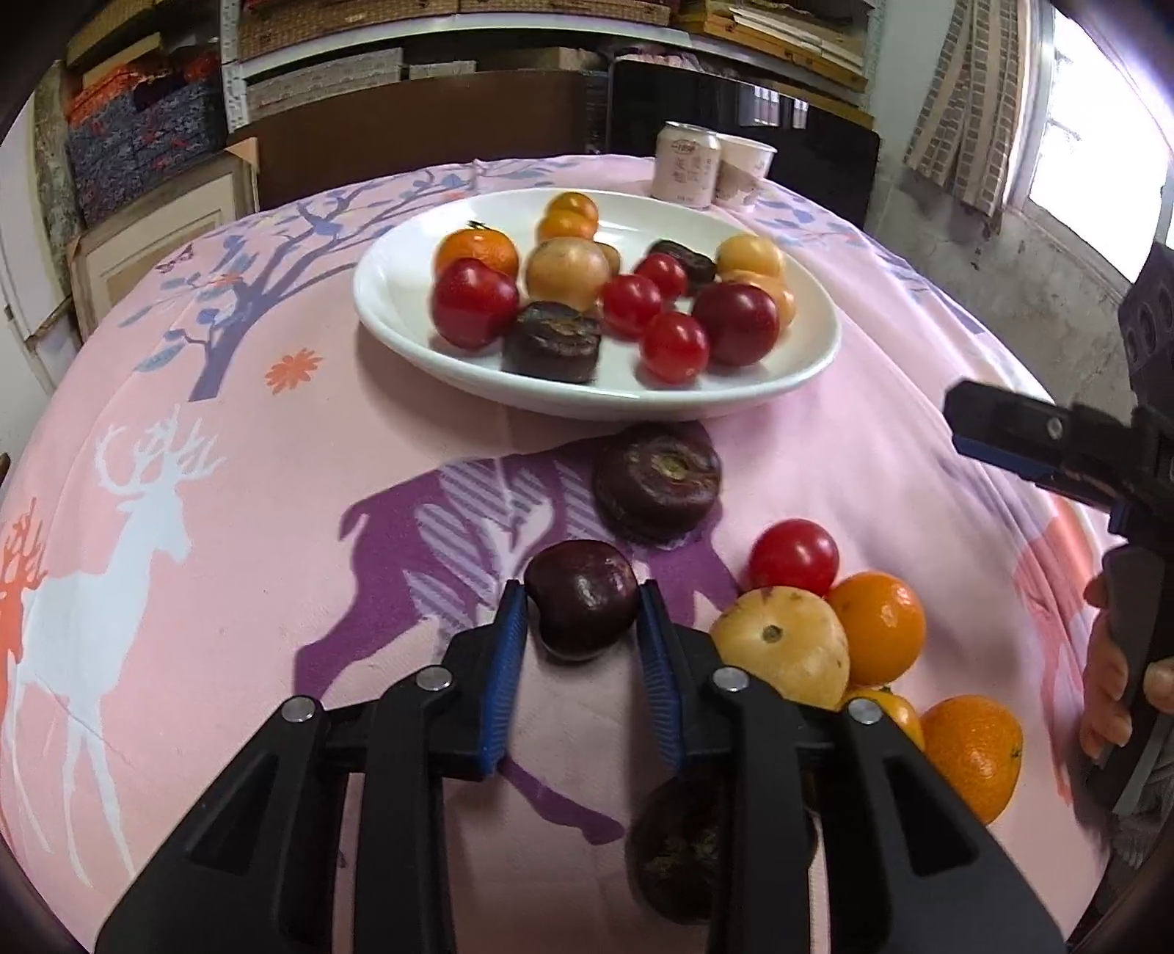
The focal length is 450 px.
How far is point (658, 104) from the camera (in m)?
1.979
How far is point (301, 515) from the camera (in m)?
0.143
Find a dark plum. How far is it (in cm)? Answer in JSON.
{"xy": [582, 596], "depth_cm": 11.0}
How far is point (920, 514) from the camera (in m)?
0.163
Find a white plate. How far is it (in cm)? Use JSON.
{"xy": [808, 368], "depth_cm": 15.8}
